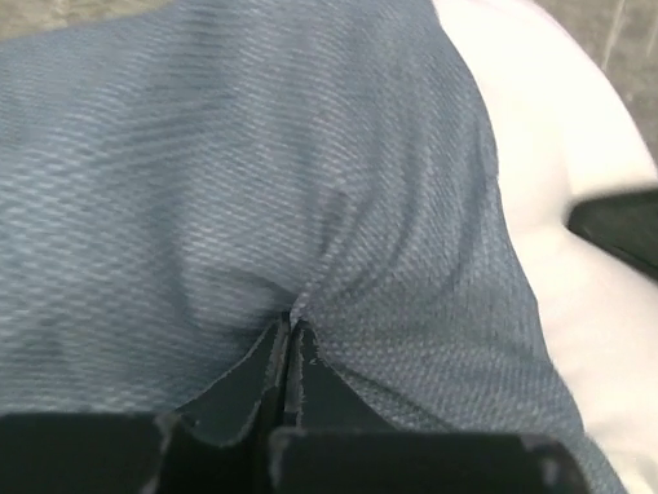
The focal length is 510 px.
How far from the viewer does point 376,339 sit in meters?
0.15

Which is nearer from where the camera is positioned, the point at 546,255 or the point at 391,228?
the point at 391,228

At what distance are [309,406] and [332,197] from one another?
7.5cm

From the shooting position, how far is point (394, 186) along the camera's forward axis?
0.16 m

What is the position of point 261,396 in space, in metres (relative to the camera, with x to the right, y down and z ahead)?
(-0.012, 0.026, 0.087)

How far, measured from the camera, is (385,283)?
15.1cm

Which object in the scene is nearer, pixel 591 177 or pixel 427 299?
pixel 427 299

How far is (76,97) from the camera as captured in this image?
0.13 metres

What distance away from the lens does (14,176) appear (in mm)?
115

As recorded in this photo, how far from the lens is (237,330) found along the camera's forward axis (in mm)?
135

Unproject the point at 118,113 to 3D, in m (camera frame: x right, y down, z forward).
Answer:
(-0.054, -0.034, 0.130)

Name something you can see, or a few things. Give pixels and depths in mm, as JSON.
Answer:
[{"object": "pillowcase", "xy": [186, 189], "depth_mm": 130}]

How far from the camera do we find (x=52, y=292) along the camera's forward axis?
0.359 feet

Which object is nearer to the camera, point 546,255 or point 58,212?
point 58,212

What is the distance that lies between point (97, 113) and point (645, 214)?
0.21 meters

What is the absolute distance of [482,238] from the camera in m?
0.17

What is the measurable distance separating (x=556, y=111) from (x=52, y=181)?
19.8cm

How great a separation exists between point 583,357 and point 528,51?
13.1cm
